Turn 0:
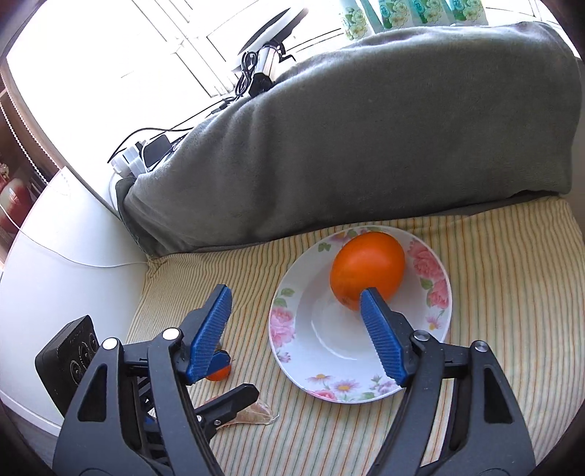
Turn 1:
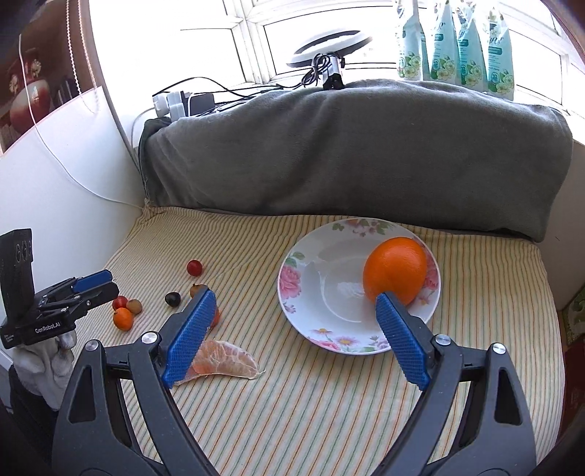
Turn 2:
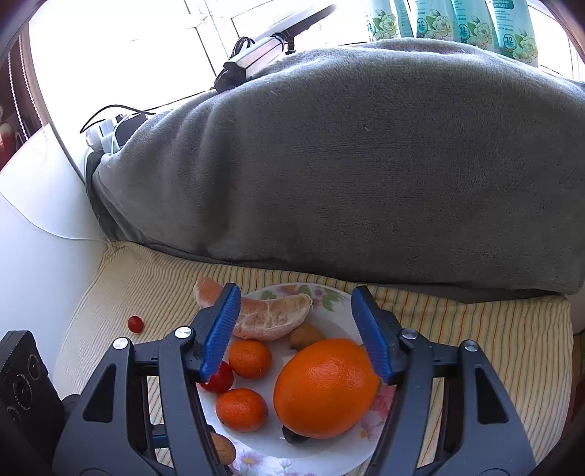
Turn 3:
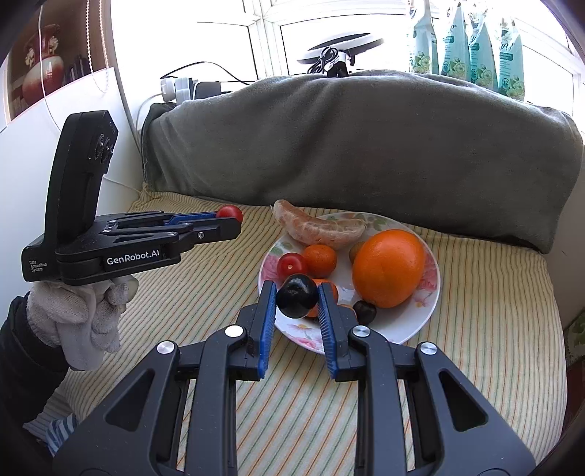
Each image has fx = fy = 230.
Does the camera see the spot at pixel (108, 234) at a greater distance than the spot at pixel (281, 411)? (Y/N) N
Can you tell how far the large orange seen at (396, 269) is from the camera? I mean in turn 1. 19.0 cm
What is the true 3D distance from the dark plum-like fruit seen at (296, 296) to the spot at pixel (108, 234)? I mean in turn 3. 12.7 cm
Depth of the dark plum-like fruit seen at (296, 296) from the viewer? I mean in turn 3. 11.3 cm
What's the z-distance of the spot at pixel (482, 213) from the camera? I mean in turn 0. 17.8 cm
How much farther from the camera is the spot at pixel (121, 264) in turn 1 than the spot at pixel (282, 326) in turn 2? 22.2 cm
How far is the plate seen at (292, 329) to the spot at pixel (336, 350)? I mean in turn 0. 5.1 cm
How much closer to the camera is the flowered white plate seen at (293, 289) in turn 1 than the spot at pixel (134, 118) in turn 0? 24.0 cm
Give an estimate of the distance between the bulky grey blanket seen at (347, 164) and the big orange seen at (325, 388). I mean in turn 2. 13.1 cm
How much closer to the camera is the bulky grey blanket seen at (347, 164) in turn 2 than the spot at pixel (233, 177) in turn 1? 22.1 cm
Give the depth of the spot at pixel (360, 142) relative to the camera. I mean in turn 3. 24.3 cm
